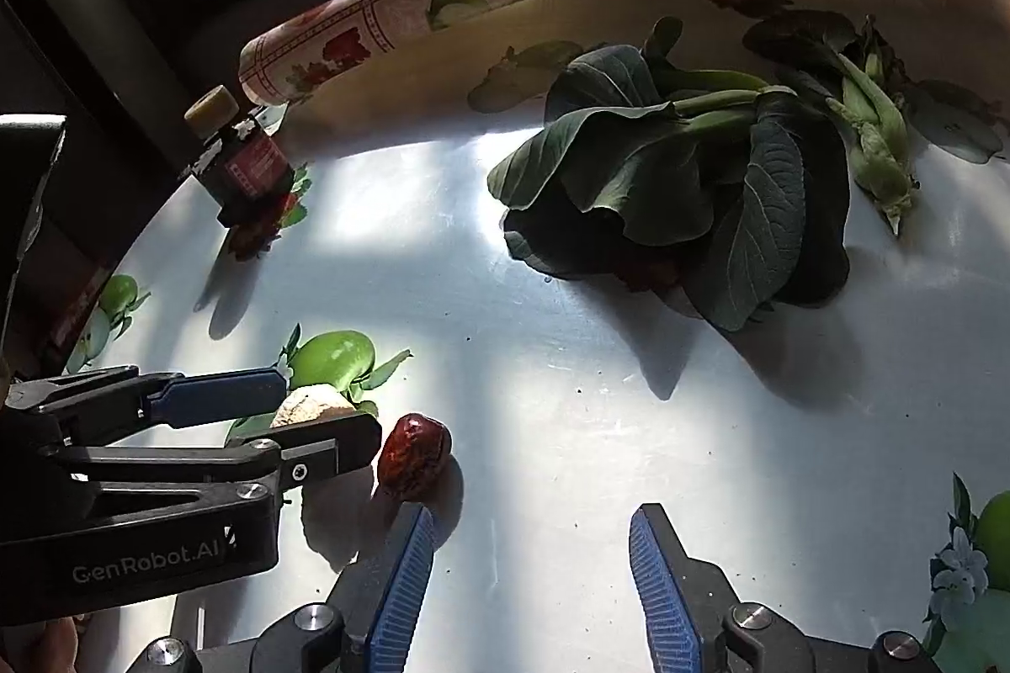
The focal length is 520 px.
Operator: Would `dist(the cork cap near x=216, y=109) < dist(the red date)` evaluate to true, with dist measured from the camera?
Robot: no
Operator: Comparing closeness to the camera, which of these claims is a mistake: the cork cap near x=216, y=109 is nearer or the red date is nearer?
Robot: the cork cap is nearer
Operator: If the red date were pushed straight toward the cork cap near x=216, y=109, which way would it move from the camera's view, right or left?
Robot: left
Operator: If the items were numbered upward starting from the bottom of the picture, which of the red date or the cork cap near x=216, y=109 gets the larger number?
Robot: the cork cap
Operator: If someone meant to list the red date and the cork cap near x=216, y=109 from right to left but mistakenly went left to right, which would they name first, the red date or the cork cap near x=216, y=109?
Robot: the cork cap
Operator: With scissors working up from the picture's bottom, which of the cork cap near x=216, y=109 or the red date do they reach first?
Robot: the red date
